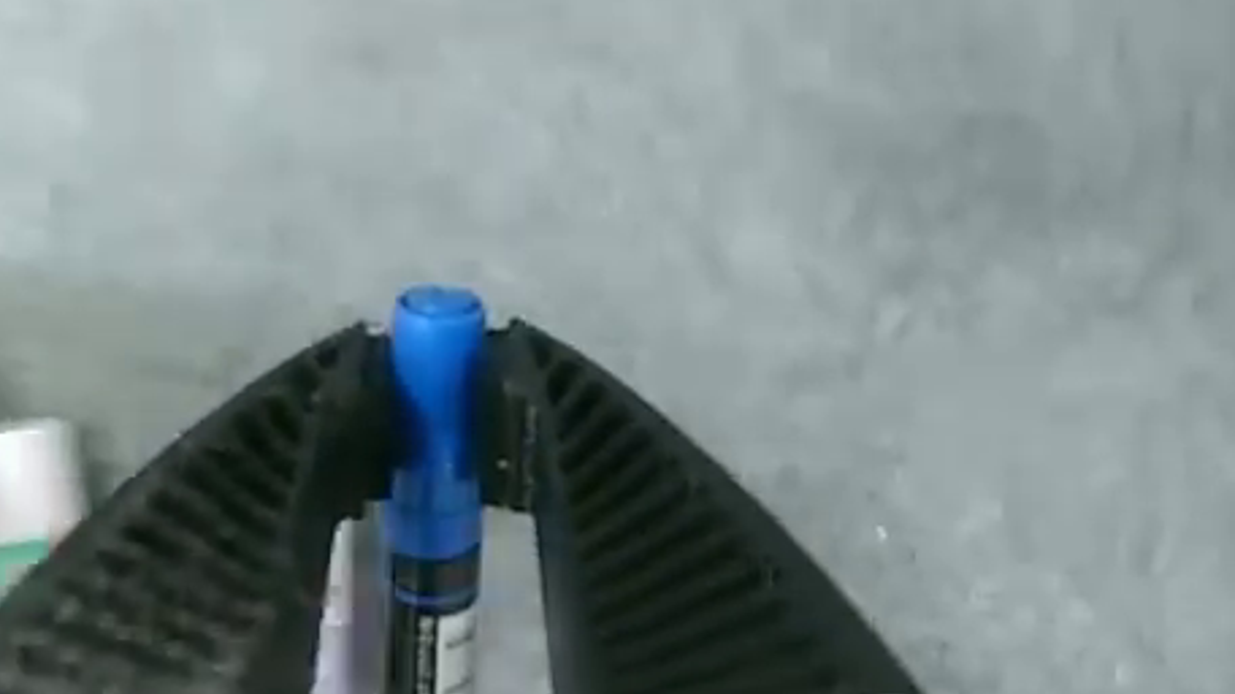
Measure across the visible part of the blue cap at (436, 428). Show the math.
Physical size ≈ 3.0 cm
Endpoints: (435, 557), (439, 289)
Apparent size = √((439 − 435)² + (557 − 289)²) = 268 px
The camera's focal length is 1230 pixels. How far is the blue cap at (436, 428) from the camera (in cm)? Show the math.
Depth = focal length × physical size / apparent size = 1230 × 3.0 / 268 = 13.8 cm
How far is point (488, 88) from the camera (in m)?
0.243
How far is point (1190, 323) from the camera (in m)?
0.229
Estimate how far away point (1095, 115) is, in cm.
23.1
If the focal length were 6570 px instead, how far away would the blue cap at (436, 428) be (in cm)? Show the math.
Depth = focal length × physical size / apparent size = 6570 × 3.0 / 268 = 73.5 cm
